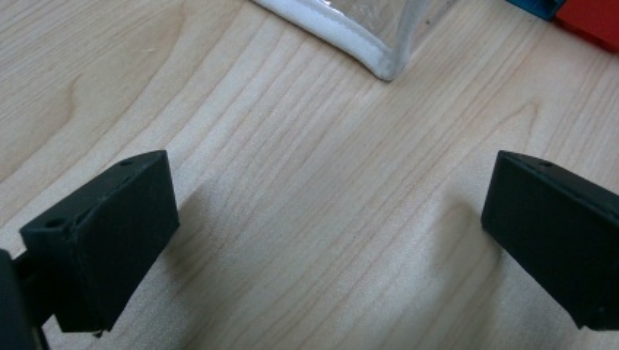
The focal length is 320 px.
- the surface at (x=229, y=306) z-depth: 3.5 inches.
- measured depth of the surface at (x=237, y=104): 4.4 inches.
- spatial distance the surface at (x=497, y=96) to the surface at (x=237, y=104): 3.7 inches.
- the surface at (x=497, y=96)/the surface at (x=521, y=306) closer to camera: The surface at (x=521, y=306).
